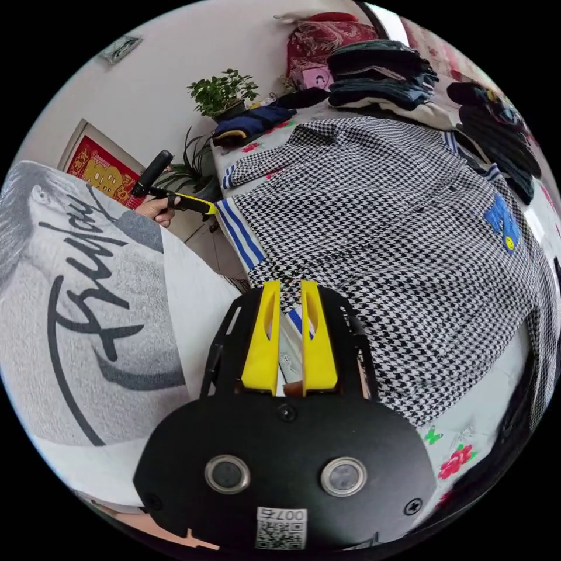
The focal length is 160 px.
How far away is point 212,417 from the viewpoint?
4.2 cm

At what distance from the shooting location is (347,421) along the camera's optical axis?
4.0 cm

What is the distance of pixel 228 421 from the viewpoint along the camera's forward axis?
0.04 meters

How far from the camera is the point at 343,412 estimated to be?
0.04 metres

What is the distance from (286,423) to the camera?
0.04 m

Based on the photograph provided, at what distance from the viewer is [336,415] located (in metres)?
0.04

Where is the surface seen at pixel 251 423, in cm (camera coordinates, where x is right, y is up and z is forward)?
(-0.9, -4.3, 4.1)

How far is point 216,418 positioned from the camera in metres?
0.04

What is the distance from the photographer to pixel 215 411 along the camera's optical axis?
4.4 centimetres

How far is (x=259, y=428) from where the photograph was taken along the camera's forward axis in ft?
0.13
